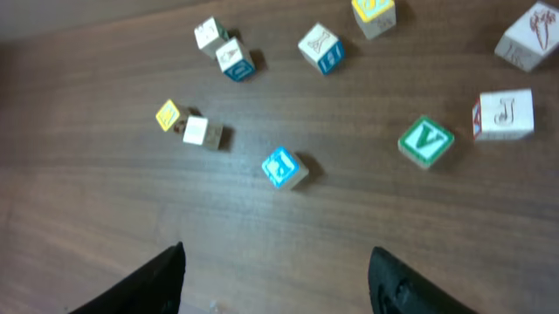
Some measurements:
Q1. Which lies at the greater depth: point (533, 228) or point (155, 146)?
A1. point (155, 146)

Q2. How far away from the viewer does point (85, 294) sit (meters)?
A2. 0.390

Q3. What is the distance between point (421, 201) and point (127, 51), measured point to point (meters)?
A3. 0.454

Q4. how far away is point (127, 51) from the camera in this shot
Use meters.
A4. 0.438

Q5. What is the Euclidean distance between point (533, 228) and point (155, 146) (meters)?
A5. 0.399

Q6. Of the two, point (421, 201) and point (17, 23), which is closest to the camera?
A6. point (421, 201)

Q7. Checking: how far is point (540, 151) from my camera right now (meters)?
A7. 0.214

